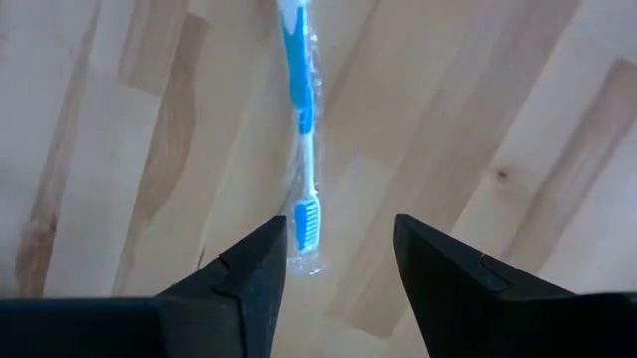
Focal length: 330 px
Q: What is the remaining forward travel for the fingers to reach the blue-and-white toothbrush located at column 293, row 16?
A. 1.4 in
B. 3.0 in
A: B
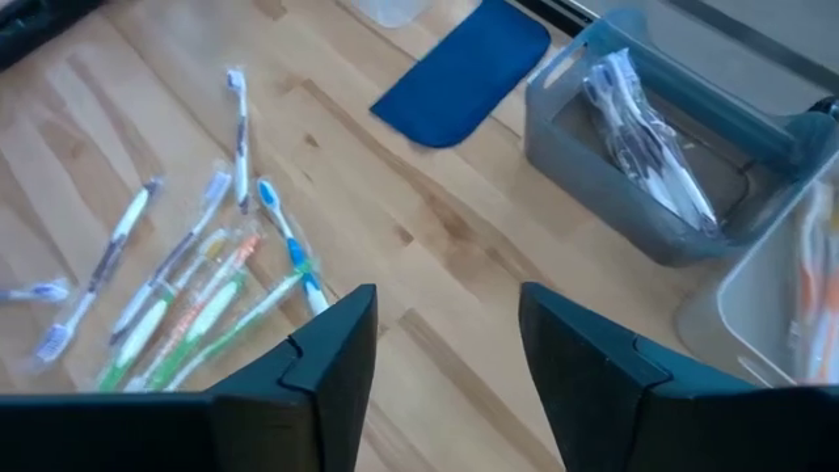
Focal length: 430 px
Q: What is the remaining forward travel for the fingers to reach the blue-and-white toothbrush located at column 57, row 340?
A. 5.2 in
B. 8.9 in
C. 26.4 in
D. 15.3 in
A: B
